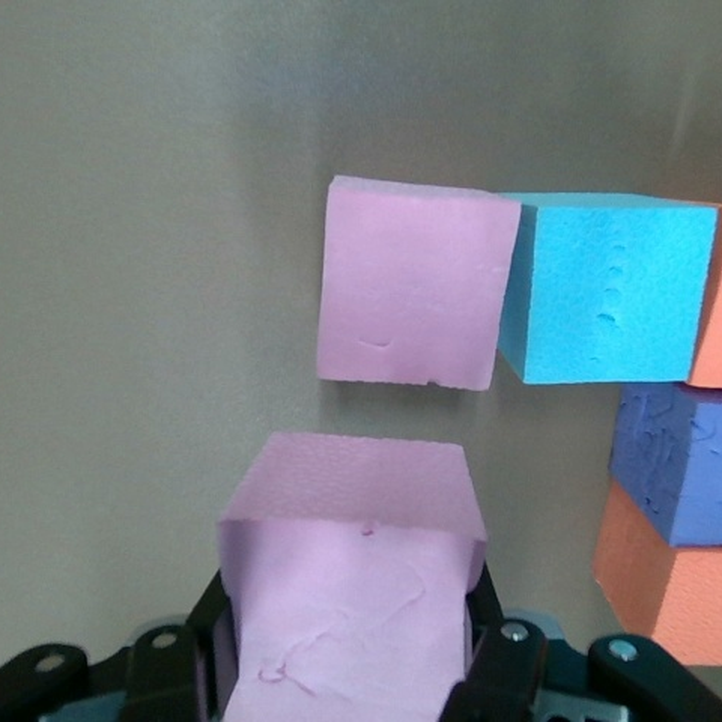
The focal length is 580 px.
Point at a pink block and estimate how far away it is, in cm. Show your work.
Pixel: (417, 254)
Edge pixels: (324, 276), (503, 295)
Size in the image = √((503 - 324)² + (295 - 276)²) = 180 px
Physical size ≈ 5.7 cm
Depth = focal length · physical size / size in the image = 580 · 5.7 / 180 = 18.4 cm
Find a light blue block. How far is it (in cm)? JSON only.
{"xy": [608, 271], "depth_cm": 18.5}
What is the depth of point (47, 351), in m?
0.245
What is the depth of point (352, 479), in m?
0.150
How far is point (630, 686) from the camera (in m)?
0.096
